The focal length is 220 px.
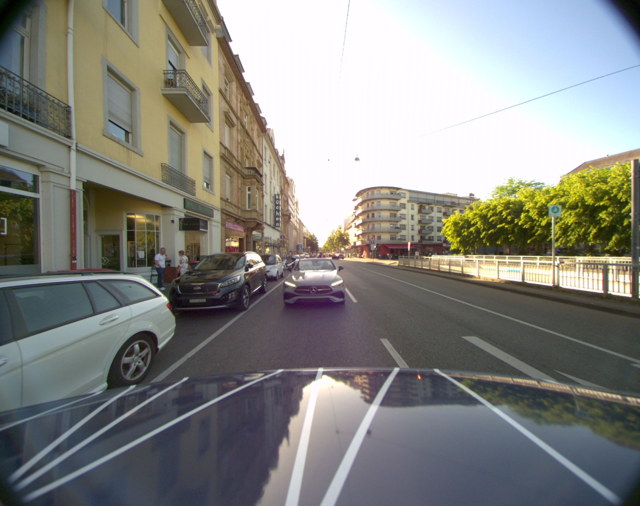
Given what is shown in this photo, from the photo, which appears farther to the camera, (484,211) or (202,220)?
(484,211)

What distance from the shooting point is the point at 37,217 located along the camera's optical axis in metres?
5.56

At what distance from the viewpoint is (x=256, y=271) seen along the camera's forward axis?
8.13 meters

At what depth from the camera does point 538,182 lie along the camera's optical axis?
3787 cm

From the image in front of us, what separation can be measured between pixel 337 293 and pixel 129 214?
30.9 feet

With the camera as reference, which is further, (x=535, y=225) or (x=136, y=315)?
(x=535, y=225)

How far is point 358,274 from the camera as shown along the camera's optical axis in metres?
16.7

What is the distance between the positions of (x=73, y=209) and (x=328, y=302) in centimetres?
746

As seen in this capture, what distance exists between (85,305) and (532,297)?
11662 mm

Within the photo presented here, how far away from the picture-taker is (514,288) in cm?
952

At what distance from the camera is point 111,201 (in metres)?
9.33

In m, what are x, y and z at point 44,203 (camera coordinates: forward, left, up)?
(5.55, 6.84, 1.29)

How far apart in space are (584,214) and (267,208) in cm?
2928

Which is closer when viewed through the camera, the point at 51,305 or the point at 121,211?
the point at 51,305

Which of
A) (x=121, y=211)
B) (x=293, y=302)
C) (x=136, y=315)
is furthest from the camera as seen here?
(x=121, y=211)

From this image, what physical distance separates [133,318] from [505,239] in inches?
1193

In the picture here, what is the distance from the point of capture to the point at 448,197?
6622 centimetres

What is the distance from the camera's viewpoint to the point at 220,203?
1519cm

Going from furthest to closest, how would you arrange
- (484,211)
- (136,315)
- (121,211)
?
(484,211)
(121,211)
(136,315)

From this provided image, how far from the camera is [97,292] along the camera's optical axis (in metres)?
2.64

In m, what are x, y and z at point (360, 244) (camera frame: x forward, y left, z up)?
(64.50, -11.21, 3.14)

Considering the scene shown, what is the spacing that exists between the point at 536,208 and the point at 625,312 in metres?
18.8

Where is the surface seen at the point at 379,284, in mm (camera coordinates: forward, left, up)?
(11662, -3015, -1478)
